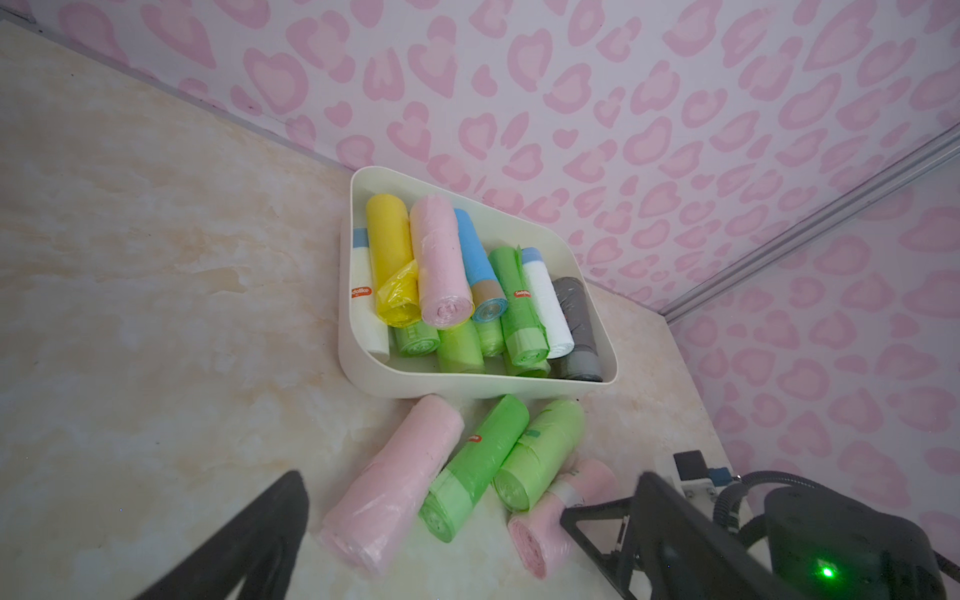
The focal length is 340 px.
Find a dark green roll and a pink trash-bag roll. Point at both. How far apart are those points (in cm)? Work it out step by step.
Dark green roll: pixel (525, 338), depth ≈ 37.8 cm
Pink trash-bag roll: pixel (365, 528), depth ≈ 23.6 cm
Gap across the image ≈ 17.4 cm
Depth gap = 37.8 - 23.6 = 14.2 cm
Straight-line distance = √(gap across the image² + depth gap²) = √(17.4² + 14.2²) = 22.5 cm
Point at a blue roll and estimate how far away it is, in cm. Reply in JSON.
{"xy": [485, 286], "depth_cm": 38.2}
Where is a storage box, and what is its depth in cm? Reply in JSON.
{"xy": [408, 378], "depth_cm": 28.9}
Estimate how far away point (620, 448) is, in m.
0.48
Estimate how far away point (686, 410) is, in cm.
63.4
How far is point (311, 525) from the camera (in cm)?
25.7
